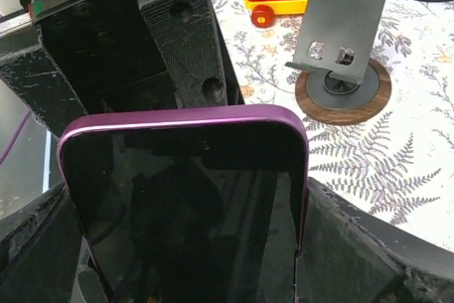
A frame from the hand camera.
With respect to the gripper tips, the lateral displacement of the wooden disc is 135 mm to the right.
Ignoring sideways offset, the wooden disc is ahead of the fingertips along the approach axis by 200 mm.
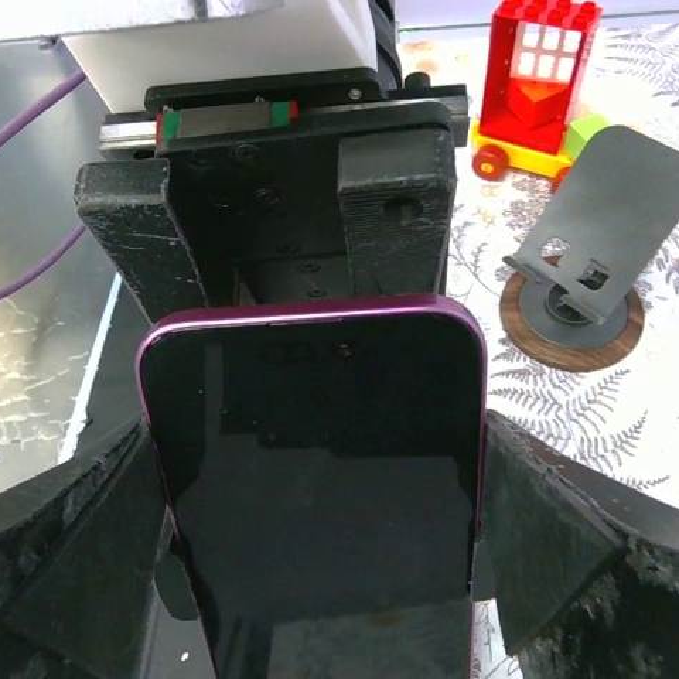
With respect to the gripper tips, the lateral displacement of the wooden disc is 158 mm to the right.
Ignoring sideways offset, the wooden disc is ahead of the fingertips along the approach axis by 166 mm.
